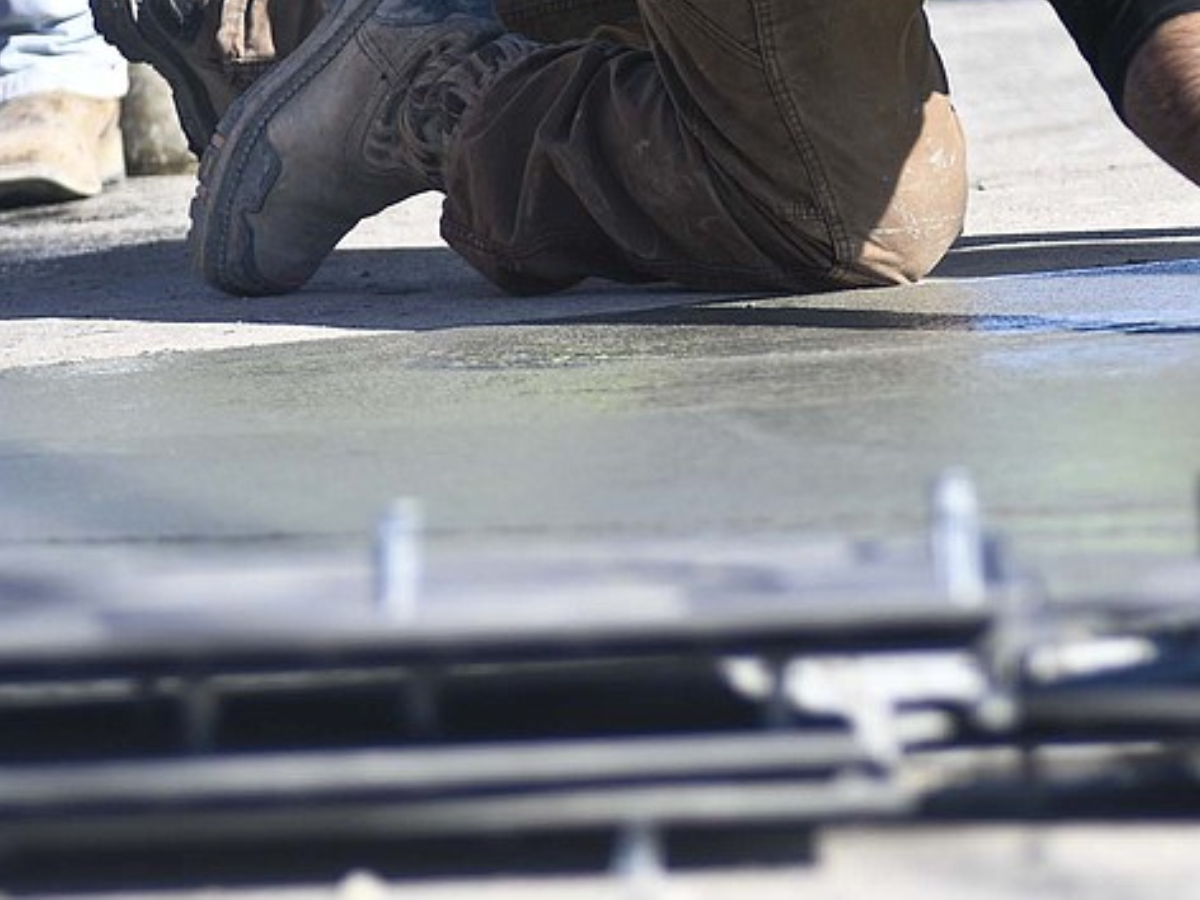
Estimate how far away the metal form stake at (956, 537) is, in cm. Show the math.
Edge pixels: (956, 470), (960, 604)
Actual size ≈ 10.8 cm
Size in pixels = √((960 − 956)² + (604 − 470)²) = 134 px
Focal length ≈ 7400 px
Distance = focal length × actual size ÷ size in pixels = 7400 × 10.8 ÷ 134 = 596.4 cm
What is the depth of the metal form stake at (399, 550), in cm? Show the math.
Edge pixels: (399, 498), (399, 619)
Actual size ≈ 9.7 cm
Size in pixels = 619 − 498 = 121 px
Distance = focal length × actual size ÷ size in pixels = 7400 × 9.7 ÷ 121 = 593.2 cm
